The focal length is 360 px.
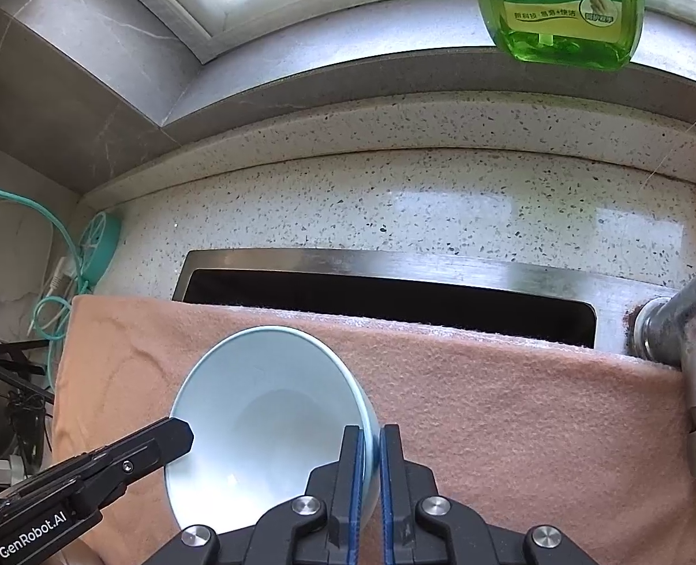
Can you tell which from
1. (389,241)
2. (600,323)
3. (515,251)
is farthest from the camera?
(389,241)

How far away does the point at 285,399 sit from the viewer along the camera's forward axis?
0.159 m

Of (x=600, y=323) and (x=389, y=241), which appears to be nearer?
(x=600, y=323)

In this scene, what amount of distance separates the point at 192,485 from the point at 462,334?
155 millimetres

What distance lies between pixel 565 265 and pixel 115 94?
0.420 m

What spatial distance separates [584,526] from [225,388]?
0.186 metres

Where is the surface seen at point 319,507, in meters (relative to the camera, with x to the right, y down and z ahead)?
(-0.007, 0.052, 0.071)

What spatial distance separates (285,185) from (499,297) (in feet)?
0.699

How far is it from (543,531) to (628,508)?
0.102 metres

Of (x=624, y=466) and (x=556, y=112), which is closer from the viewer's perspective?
(x=624, y=466)

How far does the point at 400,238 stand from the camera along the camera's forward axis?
245mm

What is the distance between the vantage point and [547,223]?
205 millimetres

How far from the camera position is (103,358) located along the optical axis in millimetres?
303

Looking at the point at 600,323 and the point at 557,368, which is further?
the point at 600,323

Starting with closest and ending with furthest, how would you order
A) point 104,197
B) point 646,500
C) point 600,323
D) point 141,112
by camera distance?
point 646,500, point 600,323, point 141,112, point 104,197

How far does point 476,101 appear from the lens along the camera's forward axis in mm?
206

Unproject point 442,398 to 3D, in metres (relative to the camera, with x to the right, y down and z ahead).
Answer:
(0.045, 0.055, 0.159)

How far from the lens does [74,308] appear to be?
362mm

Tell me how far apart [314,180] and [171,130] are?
18.0 centimetres

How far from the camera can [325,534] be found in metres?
0.065

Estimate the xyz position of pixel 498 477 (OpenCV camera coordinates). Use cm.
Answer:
(6.8, 8.6, 13.2)

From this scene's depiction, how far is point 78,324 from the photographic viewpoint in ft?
1.165

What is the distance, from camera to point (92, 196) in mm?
495
